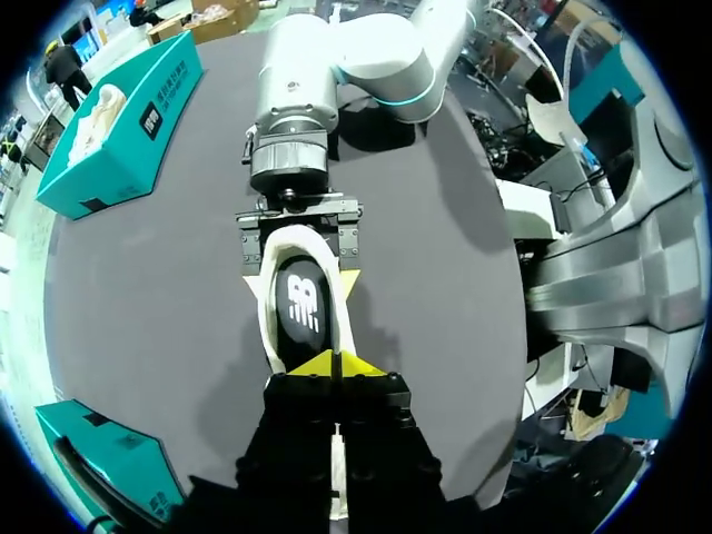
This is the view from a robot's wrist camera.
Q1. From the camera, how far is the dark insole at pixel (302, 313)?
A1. About 9.1 inches.

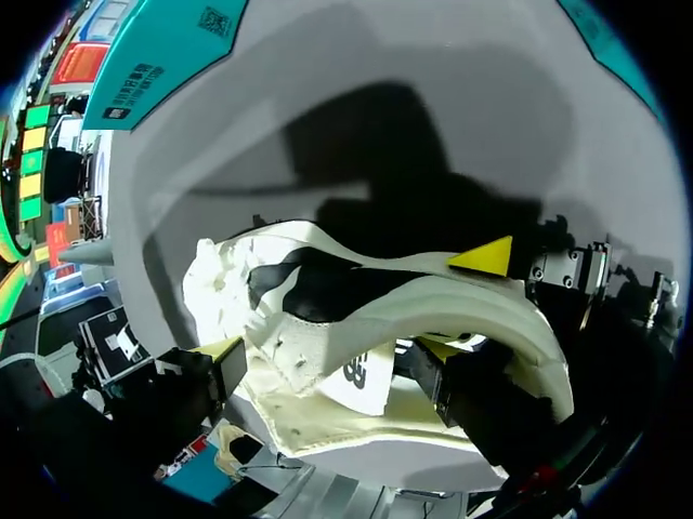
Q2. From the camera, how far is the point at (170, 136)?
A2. About 8.9 inches.

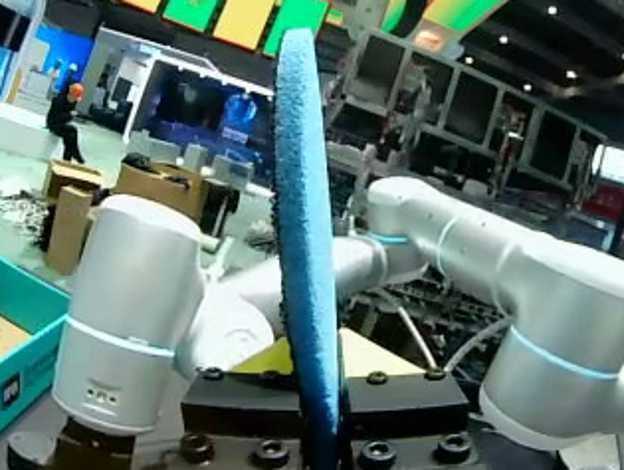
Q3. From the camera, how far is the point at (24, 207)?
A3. About 121.7 inches.

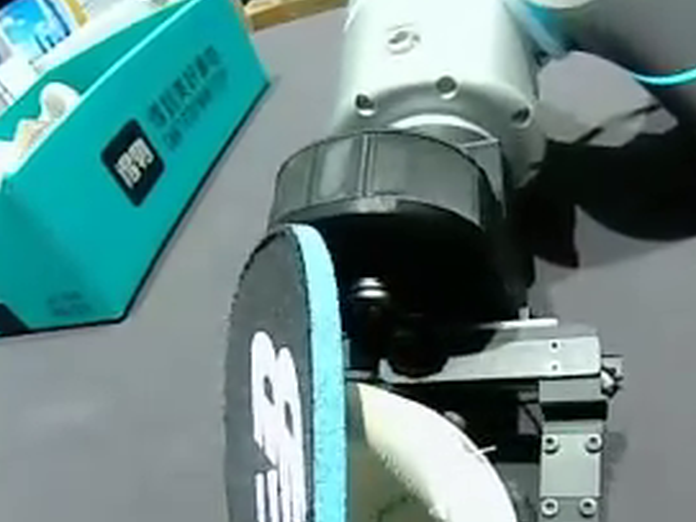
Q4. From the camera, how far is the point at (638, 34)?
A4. About 7.9 inches.

